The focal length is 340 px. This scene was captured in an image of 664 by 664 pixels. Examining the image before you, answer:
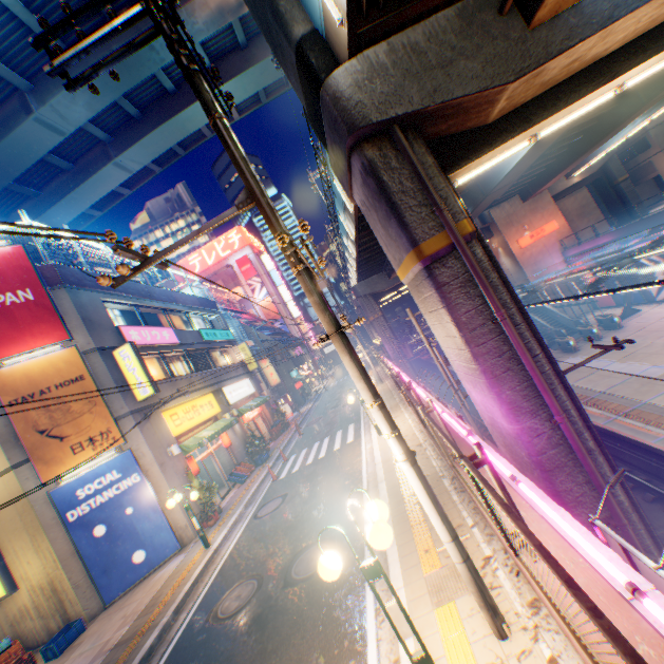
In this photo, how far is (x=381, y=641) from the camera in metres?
5.02

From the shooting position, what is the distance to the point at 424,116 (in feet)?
24.6

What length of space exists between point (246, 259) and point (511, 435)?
60.4 metres

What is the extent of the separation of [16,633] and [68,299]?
1188 centimetres

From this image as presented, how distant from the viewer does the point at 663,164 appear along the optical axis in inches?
1687

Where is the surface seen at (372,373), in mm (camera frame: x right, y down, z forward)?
(3954, 4099, 33412)

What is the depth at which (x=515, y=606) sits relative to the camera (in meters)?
4.26

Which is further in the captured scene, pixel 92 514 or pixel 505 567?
pixel 92 514

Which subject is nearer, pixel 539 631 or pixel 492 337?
pixel 539 631

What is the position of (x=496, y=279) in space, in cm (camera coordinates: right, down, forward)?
(376, -120, 773)

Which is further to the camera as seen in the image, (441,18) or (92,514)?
(92,514)

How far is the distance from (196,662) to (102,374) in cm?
1086

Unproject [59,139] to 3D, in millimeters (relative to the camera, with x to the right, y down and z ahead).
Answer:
(-16488, -11609, 20503)

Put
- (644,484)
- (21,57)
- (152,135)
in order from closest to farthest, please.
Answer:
(644,484)
(21,57)
(152,135)

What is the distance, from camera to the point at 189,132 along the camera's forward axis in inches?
984

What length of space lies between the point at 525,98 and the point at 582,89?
5.08 ft

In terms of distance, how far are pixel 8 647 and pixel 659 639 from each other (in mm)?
16426

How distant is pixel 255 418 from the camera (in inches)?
1097

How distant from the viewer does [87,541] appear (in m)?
11.6

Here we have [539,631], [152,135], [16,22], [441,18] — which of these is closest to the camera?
[539,631]

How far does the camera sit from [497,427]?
29.4 feet

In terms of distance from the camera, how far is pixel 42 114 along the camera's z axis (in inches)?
737

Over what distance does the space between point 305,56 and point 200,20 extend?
52.4ft
